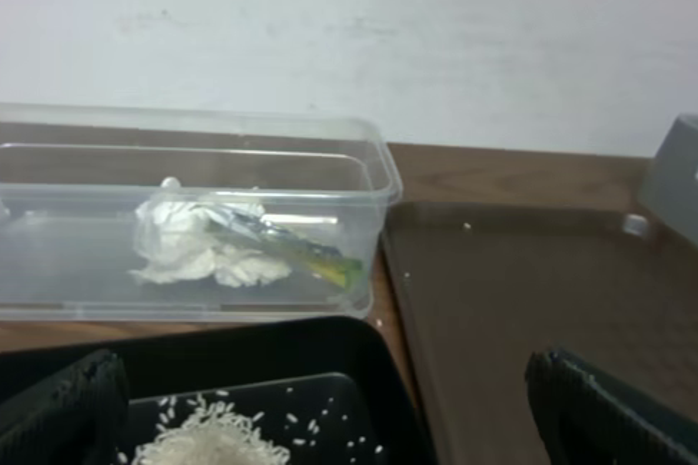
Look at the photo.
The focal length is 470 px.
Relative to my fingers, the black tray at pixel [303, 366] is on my left.
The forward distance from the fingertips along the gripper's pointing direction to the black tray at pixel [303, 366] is 14.1 cm.
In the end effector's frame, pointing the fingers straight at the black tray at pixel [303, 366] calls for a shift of 1.3 cm to the left and 13.9 cm down.
